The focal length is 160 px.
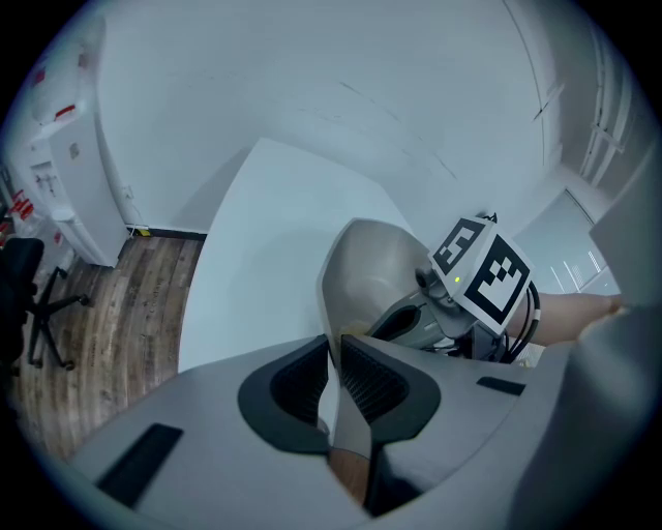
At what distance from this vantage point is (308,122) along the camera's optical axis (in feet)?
1.75

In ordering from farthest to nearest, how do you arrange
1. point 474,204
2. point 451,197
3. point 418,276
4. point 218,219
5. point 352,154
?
point 474,204 → point 451,197 → point 352,154 → point 218,219 → point 418,276

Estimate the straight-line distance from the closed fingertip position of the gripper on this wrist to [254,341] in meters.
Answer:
0.10

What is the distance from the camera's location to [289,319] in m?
0.18

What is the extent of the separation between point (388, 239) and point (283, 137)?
2.178ft

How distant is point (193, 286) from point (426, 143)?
1147 millimetres

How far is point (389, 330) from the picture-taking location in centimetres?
17.4

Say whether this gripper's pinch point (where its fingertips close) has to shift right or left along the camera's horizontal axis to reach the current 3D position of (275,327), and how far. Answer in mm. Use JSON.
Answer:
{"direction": "left", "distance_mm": 73}

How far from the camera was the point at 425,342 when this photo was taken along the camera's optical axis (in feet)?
0.37

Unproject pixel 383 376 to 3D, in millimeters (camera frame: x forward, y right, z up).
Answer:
(63, 23, -54)

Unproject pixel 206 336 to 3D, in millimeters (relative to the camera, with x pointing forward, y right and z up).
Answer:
(119, -124, -73)

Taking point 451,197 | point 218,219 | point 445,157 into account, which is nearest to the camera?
point 218,219

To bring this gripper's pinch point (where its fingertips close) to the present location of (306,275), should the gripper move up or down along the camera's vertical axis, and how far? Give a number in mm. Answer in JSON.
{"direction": "up", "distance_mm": 33}

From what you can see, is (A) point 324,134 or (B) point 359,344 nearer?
(B) point 359,344

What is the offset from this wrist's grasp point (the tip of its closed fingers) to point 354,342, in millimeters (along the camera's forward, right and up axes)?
(-21, 5, 5)

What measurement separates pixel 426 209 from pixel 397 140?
2.386 feet

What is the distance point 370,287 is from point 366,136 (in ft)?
2.51

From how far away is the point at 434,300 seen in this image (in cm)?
13.2

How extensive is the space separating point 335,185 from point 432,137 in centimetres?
76.3

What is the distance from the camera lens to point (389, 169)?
812mm

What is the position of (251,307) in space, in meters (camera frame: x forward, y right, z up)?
(0.161, -0.093, -0.052)

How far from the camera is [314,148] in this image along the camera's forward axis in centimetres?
63.4

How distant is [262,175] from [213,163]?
50.7 cm

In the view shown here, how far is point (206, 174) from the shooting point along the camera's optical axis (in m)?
0.56

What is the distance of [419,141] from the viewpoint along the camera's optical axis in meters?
0.69

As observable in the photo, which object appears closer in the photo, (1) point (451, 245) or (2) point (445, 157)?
(1) point (451, 245)

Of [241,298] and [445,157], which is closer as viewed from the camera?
[241,298]
